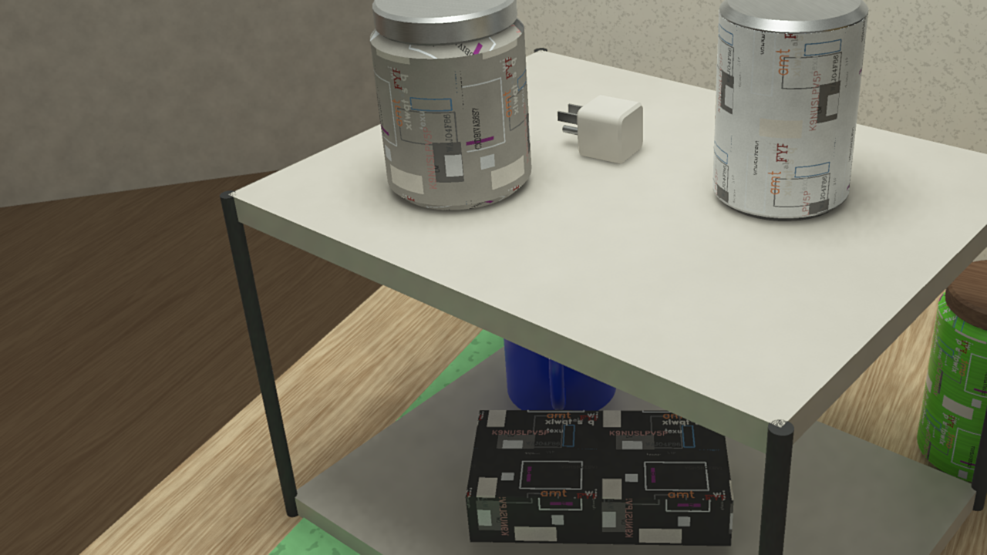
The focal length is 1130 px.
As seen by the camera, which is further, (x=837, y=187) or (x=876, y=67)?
(x=876, y=67)

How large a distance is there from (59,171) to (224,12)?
0.676 m

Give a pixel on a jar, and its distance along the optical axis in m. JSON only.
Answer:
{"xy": [452, 100], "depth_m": 0.602}

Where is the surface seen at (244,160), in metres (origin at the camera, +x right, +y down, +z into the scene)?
(-0.736, -0.346, 3.354)

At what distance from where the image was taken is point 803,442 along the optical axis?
81.3 centimetres

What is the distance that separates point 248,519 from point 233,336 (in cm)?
186.1

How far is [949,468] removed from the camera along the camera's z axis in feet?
2.584

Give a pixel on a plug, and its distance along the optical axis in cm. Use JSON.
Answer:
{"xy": [606, 128], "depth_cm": 66.9}

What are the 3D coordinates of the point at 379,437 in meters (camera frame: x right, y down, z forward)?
(-0.085, 0.120, 0.849)

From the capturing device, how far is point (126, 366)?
99.91 inches

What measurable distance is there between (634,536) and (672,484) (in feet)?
0.140

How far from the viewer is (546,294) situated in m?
0.559

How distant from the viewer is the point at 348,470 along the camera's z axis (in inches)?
32.22

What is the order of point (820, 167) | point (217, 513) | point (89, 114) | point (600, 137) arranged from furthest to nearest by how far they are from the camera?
point (89, 114) → point (217, 513) → point (600, 137) → point (820, 167)

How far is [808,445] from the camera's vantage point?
810mm

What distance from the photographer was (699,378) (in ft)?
1.610

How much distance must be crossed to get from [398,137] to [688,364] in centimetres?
22.1

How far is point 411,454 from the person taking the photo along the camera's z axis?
829 millimetres

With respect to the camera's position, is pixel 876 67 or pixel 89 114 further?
pixel 89 114
